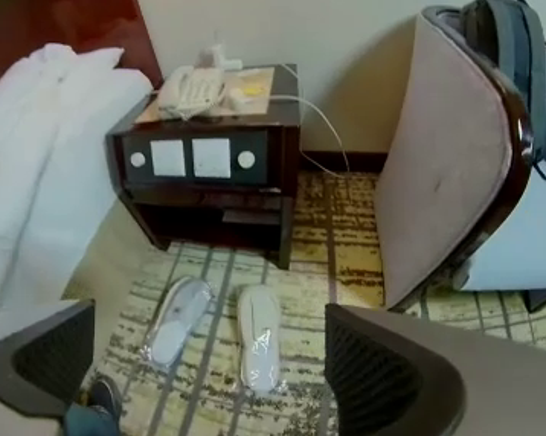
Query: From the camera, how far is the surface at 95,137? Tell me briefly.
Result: 47.3cm or so.
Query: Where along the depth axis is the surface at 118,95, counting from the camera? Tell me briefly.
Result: About 55.9cm.
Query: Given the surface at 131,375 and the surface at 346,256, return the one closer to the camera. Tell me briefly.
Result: Closer: the surface at 131,375
